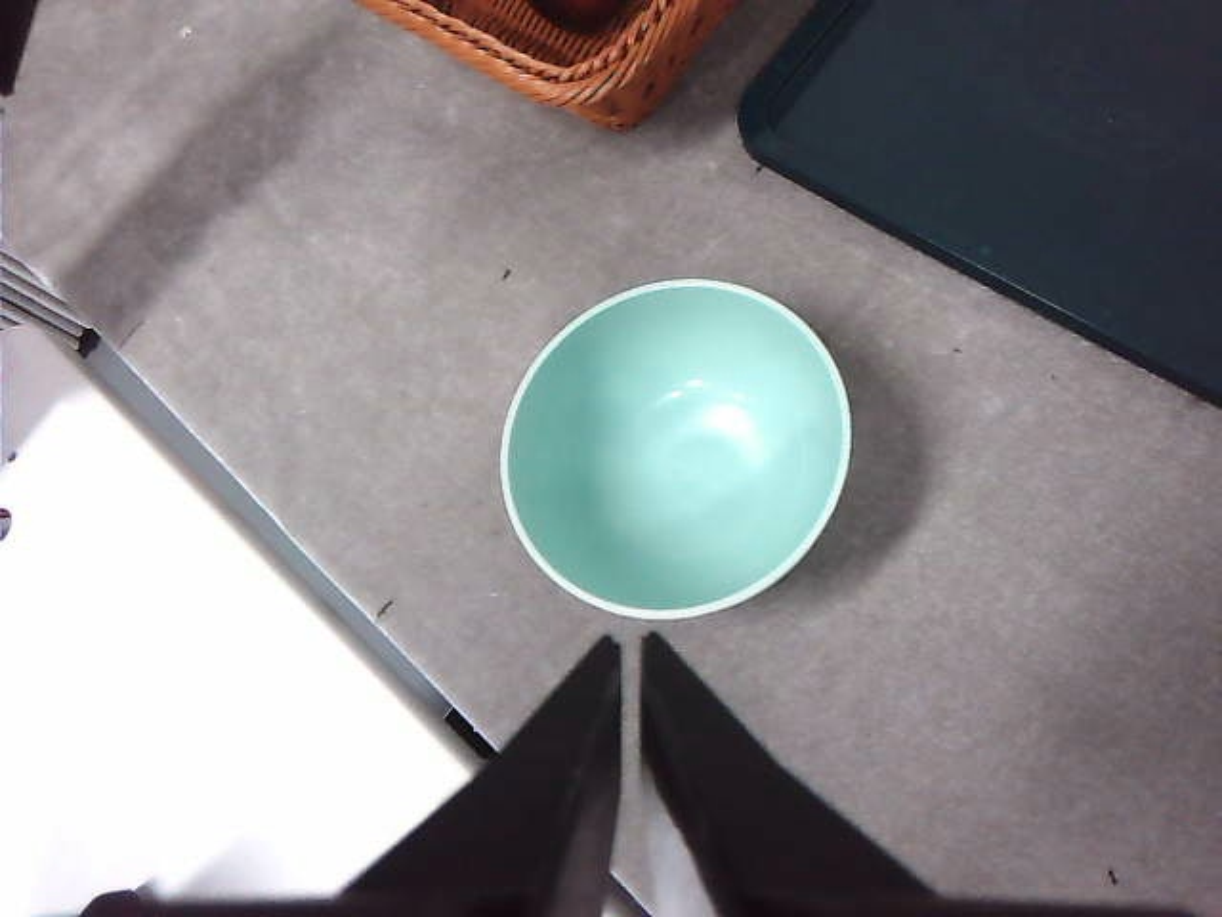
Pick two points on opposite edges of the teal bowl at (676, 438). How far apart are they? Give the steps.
Real size ≈ 12.1 cm
Edges: (503, 448), (848, 448)
Apparent size = 848 - 503 = 345 px
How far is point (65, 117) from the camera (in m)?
0.535
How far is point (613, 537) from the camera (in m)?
0.330
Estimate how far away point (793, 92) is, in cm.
38.1
